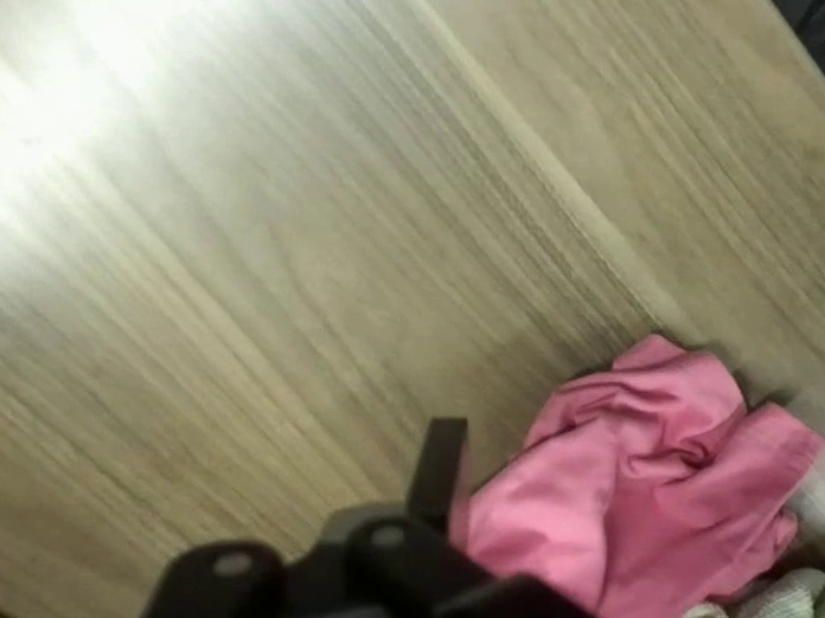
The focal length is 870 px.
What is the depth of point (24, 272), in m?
0.347
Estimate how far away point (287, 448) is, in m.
0.378
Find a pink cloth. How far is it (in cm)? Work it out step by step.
Location: (633, 513)
Edge pixels: (538, 414), (753, 578)
Apparent span = sqrt((753 - 538)^2 + (578 - 414)^2) = 270 px
True span ≈ 11.6 cm
Distance = focal length * true span / apparent span = 870 * 11.6 / 270 = 37.4 cm
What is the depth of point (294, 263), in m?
0.358
